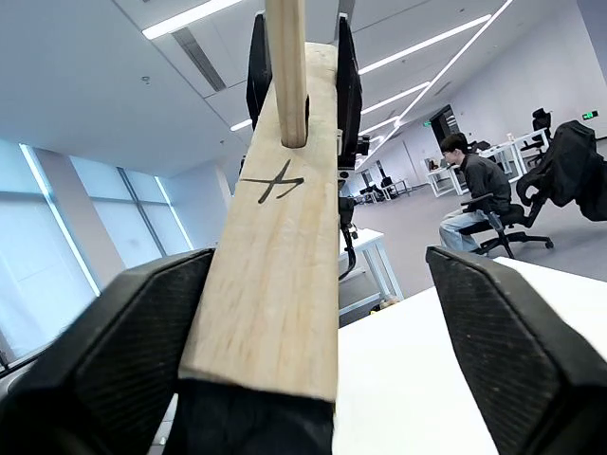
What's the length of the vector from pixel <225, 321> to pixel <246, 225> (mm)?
Estimated: 33 mm.
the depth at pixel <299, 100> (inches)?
4.0 in.
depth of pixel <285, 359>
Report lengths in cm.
About 6.9 cm.
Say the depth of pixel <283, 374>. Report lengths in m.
Roughly 0.067 m from the viewpoint.
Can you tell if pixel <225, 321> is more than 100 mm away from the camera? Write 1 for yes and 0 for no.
0
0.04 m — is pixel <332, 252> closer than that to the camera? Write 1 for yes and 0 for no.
0
